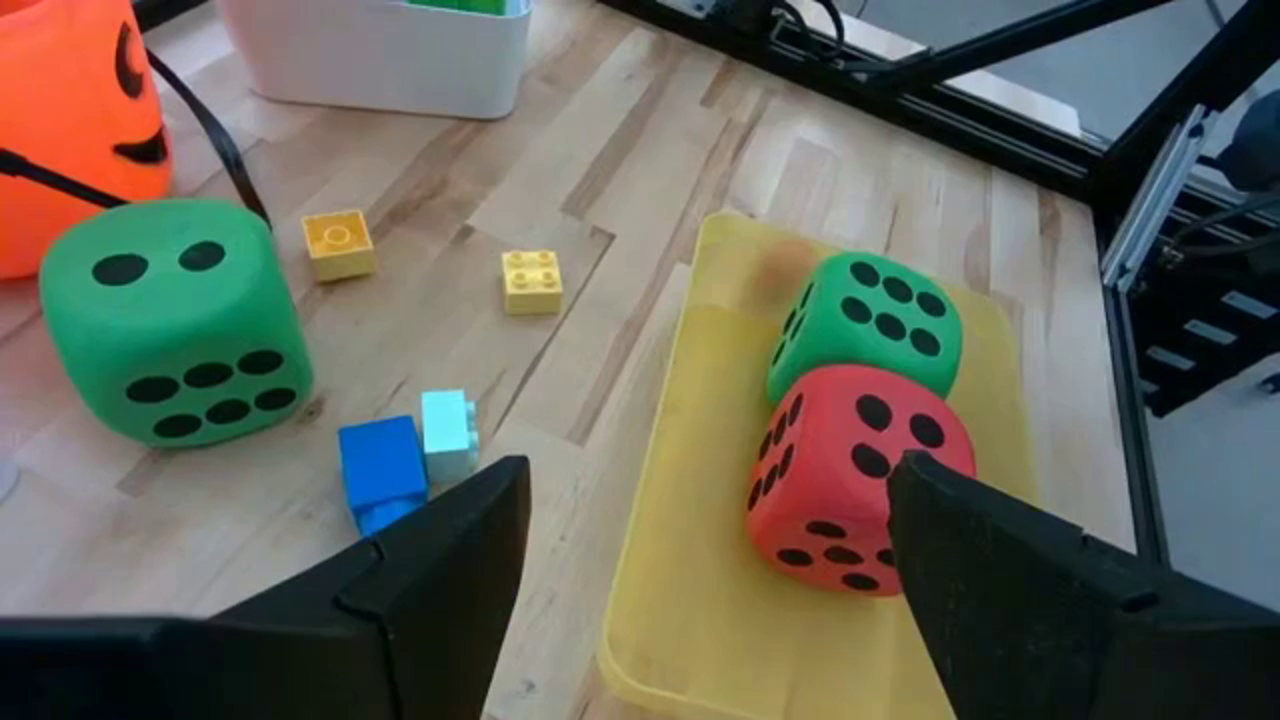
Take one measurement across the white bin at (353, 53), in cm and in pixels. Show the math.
Real size ≈ 17.4 cm
Edges: (245, 59), (523, 59)
Size in the image = 523 − 245 = 278 px
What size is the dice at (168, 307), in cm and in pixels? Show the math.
Real size ≈ 10.4 cm
Edges: (135, 205), (211, 441)
Size in the image = √((211 − 135)² + (441 − 205)²) = 248 px
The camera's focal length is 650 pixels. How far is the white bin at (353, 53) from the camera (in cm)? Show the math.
Distance = focal length × real size / size in the image = 650 × 17.4 / 278 = 40.7 cm
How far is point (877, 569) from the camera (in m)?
0.284
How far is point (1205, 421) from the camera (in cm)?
177.1
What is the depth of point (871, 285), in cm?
33.4
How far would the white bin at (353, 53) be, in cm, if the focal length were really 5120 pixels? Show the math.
Distance = focal length × real size / size in the image = 5120 × 17.4 / 278 = 320.5 cm
